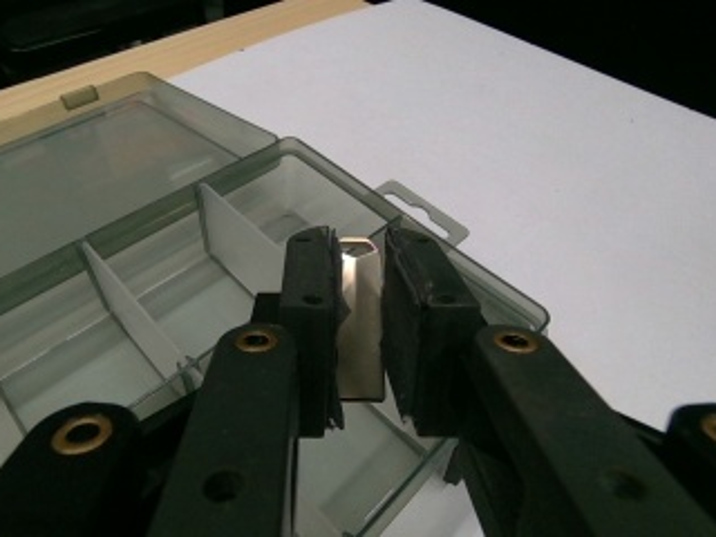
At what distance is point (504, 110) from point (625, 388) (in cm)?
20.0

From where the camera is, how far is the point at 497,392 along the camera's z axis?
6.7 centimetres

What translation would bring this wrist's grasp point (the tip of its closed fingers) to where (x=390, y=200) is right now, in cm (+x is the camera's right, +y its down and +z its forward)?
(1.1, -3.6, 9.0)

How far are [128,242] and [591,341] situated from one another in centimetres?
19.2

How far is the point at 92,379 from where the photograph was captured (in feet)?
0.553

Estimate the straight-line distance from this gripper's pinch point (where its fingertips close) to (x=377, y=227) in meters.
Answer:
0.085

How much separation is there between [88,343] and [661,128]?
362 millimetres

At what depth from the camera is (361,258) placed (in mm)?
101

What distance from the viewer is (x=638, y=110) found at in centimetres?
34.6

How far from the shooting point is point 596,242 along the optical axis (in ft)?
0.827

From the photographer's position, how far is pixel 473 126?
0.310 m

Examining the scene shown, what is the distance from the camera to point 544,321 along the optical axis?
0.159 metres

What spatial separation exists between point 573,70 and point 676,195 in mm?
143

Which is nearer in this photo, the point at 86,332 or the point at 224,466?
the point at 224,466

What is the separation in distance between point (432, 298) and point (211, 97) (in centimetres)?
26.8

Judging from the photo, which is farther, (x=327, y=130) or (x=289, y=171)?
(x=327, y=130)

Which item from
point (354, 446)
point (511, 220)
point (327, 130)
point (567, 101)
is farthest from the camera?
point (567, 101)

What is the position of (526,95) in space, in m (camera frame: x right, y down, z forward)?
(0.116, -0.120, 0.344)

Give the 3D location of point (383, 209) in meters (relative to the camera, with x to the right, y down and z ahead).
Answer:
(0.010, -0.023, 0.191)

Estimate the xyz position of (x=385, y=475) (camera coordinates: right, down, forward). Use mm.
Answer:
(9, 69, 162)

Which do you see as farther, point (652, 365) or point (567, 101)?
point (567, 101)

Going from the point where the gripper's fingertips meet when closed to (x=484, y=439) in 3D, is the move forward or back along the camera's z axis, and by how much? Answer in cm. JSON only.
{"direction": "back", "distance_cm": 4.0}

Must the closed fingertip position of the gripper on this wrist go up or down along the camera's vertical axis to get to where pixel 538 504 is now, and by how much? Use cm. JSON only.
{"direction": "down", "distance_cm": 1.9}

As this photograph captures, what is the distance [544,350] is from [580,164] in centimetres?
25.6

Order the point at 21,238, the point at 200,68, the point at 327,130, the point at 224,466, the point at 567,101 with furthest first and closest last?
1. the point at 567,101
2. the point at 200,68
3. the point at 327,130
4. the point at 21,238
5. the point at 224,466

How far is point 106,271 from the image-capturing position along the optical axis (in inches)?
5.91

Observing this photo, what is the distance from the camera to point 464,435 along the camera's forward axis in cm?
8.2
